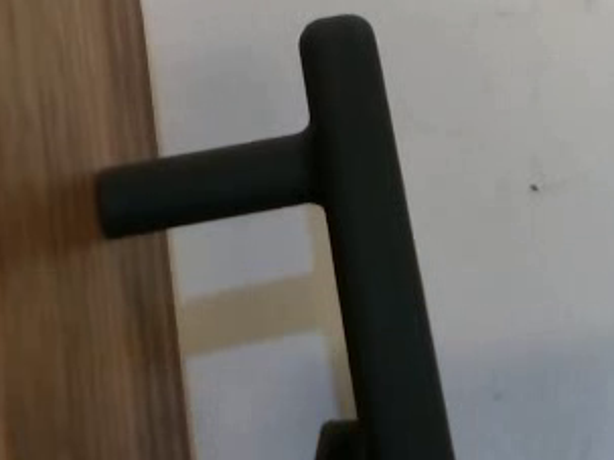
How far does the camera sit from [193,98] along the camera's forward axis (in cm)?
30.8

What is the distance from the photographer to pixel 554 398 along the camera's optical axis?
0.861ft

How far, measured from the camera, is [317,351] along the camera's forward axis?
27.7 centimetres

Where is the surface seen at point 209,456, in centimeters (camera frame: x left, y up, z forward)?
(2.1, -5.0, 27.2)

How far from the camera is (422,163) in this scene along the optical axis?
0.290m

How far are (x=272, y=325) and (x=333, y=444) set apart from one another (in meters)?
0.106

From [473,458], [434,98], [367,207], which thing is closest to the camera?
[367,207]

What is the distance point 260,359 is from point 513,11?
4.19 inches

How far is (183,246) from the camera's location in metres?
0.293

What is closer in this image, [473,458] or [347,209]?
[347,209]

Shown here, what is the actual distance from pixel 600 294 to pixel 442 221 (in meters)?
0.040

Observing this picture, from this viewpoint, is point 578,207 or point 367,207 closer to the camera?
point 367,207

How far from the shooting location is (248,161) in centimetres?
21.1

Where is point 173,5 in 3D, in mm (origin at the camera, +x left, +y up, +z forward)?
(34, 58, 320)

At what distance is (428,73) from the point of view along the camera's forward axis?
0.299m

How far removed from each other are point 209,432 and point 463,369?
0.058m

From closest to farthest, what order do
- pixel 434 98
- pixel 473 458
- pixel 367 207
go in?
pixel 367 207 < pixel 473 458 < pixel 434 98

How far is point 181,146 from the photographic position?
30.3cm

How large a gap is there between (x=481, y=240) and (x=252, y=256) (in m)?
0.054

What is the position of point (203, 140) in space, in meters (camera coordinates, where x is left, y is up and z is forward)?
(0.025, 0.022, 0.303)

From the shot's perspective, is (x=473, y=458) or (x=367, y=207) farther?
(x=473, y=458)

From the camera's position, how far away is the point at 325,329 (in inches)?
10.97

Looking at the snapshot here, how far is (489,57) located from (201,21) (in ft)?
0.244
